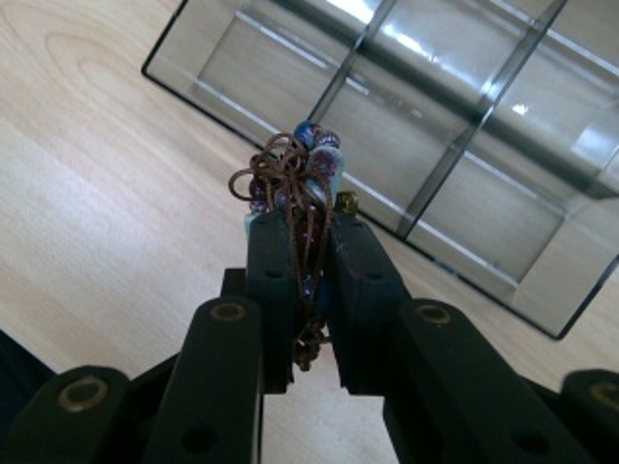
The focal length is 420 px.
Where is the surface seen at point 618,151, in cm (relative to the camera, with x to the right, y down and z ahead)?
(13.6, -3.6, 19.8)

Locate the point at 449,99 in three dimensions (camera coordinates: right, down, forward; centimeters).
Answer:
(6.3, -6.0, 19.7)

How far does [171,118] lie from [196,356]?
166mm

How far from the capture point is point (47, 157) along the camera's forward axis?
0.20 m

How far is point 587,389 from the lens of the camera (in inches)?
2.39

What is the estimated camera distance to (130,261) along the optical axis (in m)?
0.20

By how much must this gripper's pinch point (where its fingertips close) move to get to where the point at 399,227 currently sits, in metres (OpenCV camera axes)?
(0.043, -0.009, 0.088)

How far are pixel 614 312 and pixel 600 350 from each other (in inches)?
0.74

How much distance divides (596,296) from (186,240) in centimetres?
19.2

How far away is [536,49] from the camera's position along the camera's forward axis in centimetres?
19.5

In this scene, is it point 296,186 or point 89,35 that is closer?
point 296,186

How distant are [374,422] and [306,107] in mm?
154

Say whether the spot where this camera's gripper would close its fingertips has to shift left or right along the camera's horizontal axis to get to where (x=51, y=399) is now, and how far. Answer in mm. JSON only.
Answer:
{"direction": "left", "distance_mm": 33}

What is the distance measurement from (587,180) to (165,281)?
0.658 feet

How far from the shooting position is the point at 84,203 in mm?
202

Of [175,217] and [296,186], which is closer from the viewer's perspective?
[296,186]

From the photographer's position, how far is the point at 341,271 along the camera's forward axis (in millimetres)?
87

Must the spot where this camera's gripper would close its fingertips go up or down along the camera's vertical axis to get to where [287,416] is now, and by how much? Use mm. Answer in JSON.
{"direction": "down", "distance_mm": 84}

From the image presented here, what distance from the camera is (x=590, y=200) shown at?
0.20m

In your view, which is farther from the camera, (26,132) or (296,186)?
(26,132)

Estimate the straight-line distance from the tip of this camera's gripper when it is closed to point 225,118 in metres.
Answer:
0.11

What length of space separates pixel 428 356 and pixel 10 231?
222 millimetres

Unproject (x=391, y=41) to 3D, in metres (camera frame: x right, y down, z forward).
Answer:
(0.037, -0.087, 0.195)

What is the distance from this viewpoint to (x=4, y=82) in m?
0.20

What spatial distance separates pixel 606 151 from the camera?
19.8 centimetres
